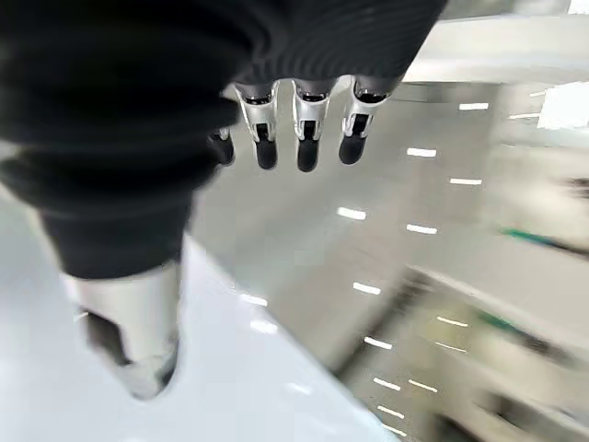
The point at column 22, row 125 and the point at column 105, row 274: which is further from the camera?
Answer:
Comparing the point at column 105, row 274 and the point at column 22, row 125, the more distant object is the point at column 105, row 274.
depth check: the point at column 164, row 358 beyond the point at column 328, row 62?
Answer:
Yep
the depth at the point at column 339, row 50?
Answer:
Along the camera's viewing axis, the point at column 339, row 50 is 6.8 centimeters out.
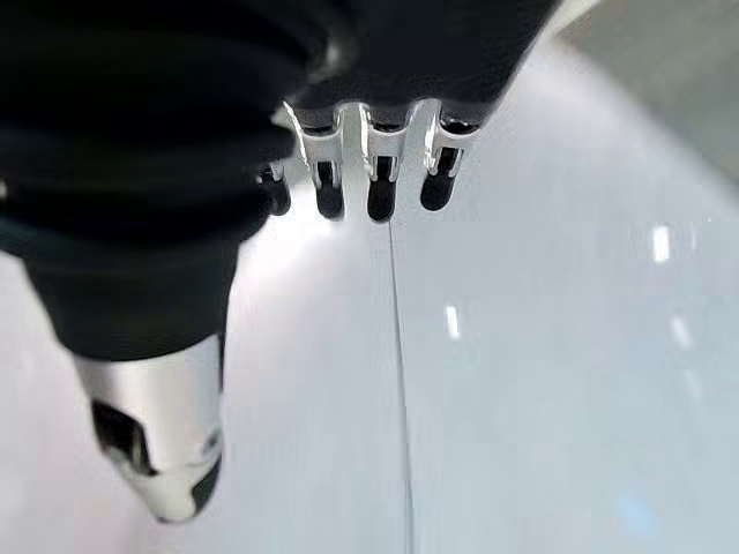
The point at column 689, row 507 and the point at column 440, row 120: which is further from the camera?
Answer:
Comparing the point at column 440, row 120 and the point at column 689, row 507, the more distant object is the point at column 689, row 507.
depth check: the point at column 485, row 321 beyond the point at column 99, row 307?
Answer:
Yep
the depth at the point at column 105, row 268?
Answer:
Along the camera's viewing axis, the point at column 105, row 268 is 5.6 centimeters out.
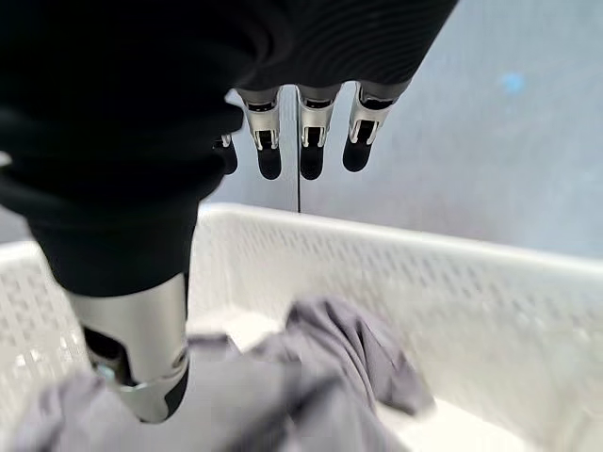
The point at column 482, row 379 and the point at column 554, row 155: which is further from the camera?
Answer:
Comparing the point at column 554, row 155 and the point at column 482, row 379, the more distant object is the point at column 554, row 155.
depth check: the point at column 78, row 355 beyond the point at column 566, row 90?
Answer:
Nope
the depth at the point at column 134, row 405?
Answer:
Along the camera's viewing axis, the point at column 134, row 405 is 8.3 centimeters out.
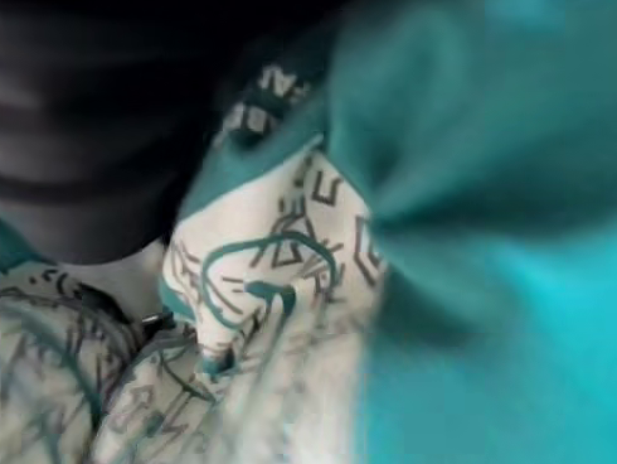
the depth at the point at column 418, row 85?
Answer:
Along the camera's viewing axis, the point at column 418, row 85 is 6.0 centimeters out.
